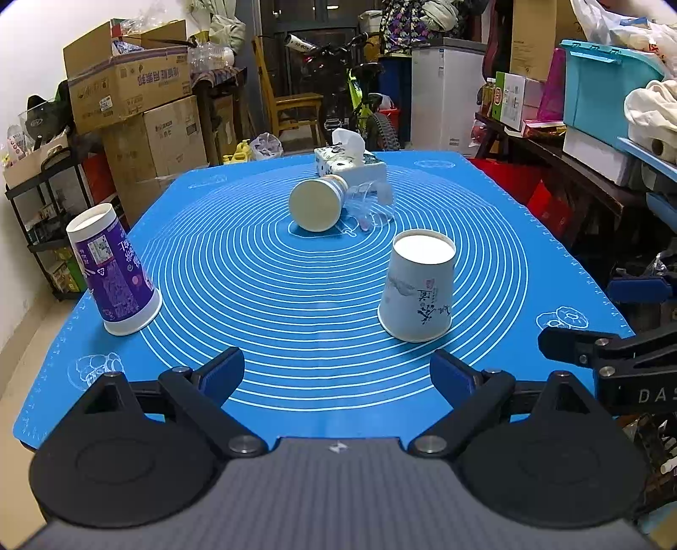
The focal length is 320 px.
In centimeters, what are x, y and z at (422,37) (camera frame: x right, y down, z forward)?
(56.1, -161.9, 163.0)

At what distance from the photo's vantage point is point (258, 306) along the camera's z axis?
30.8 cm

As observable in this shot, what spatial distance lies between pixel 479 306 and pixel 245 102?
2091mm

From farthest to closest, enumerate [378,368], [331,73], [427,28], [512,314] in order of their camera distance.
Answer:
1. [427,28]
2. [331,73]
3. [512,314]
4. [378,368]

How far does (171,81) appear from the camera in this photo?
0.92m

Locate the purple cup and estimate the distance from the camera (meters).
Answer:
(114,271), 0.247 meters

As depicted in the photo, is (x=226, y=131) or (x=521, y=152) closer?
(x=521, y=152)

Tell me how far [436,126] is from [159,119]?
1.33 meters

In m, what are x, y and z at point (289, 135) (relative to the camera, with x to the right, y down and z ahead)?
(-0.426, -1.226, 2.514)

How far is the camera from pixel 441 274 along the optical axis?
229 millimetres

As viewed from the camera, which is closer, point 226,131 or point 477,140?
point 477,140

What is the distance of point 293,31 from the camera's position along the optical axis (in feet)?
7.71

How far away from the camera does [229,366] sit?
0.12m

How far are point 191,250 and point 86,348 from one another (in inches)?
7.73

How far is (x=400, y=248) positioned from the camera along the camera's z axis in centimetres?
24.0

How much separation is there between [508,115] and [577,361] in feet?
3.87

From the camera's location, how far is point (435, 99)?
143.5 centimetres

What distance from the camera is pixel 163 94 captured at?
88.8 centimetres
